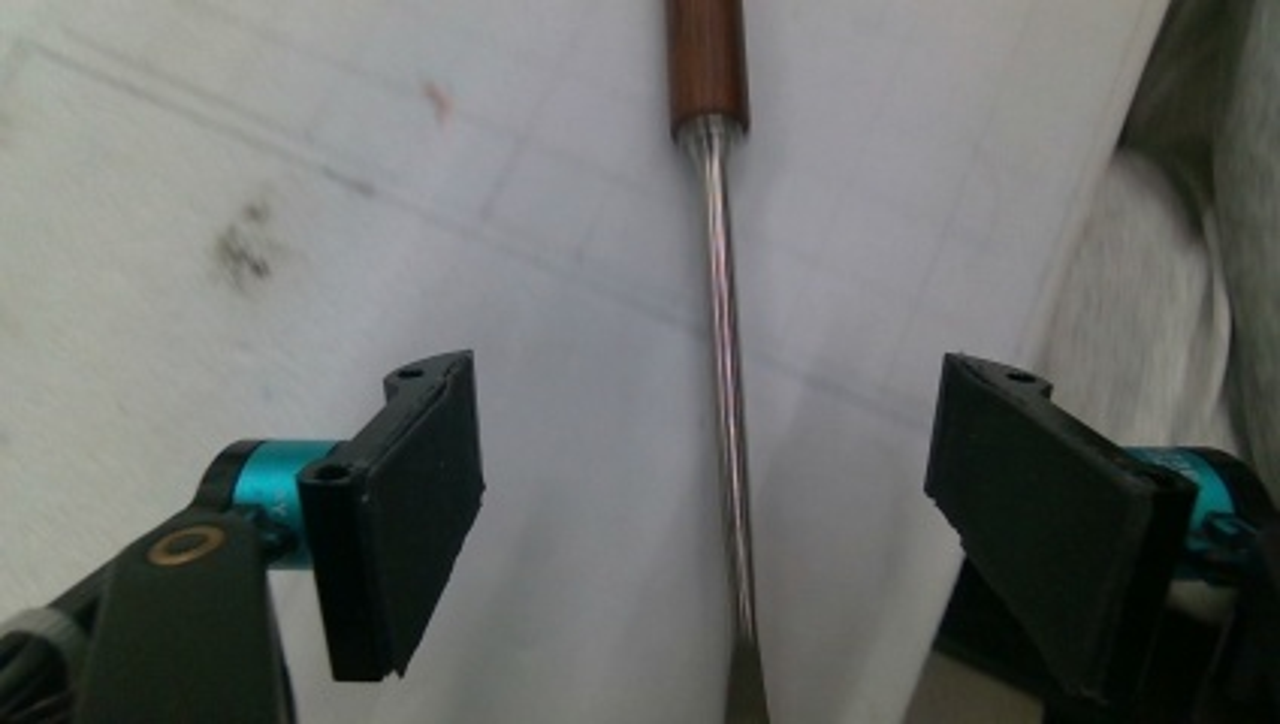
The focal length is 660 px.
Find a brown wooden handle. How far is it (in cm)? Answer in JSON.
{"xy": [695, 95], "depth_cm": 13.8}
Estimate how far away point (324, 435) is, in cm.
14.1
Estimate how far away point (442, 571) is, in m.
0.084
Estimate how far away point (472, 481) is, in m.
0.096
